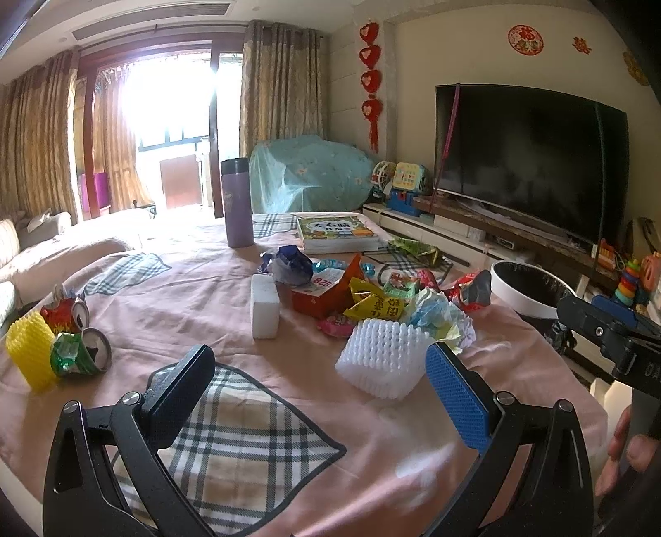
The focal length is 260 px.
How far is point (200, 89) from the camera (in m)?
2.605
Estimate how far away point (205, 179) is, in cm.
312.6
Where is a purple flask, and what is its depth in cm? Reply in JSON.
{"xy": [235, 178], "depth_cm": 48.0}
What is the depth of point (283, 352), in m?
0.260
